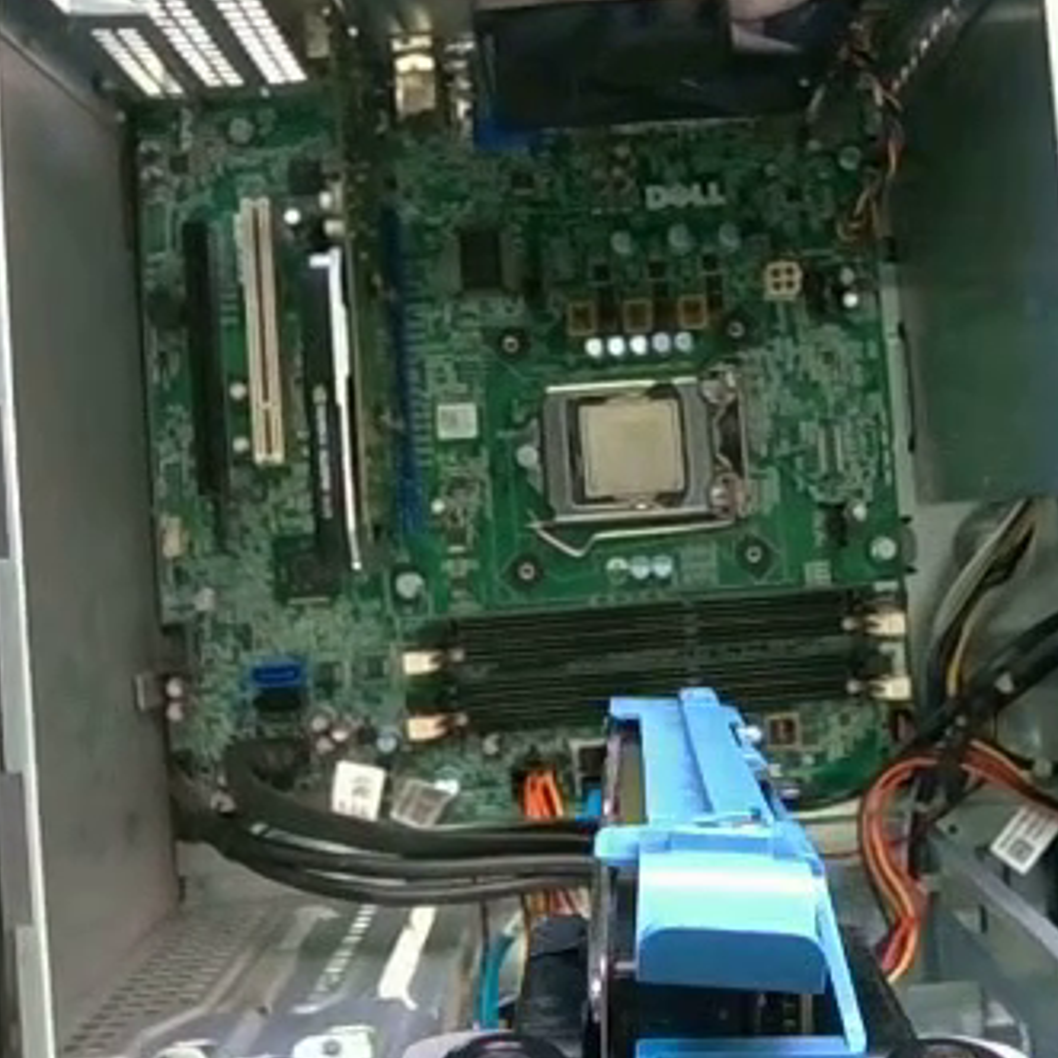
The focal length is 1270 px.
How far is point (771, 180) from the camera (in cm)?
42.3
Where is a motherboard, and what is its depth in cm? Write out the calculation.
Position in the image: (522, 433)
Opposite edges: (155, 463), (892, 426)
Apparent size = √((892 - 155)² + (463 - 426)²) = 738 px
Actual size ≈ 24.3 cm
Depth = focal length · actual size / apparent size = 1270 · 24.3 / 738 = 41.8 cm
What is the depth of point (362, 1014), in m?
0.304
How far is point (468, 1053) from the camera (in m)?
0.110
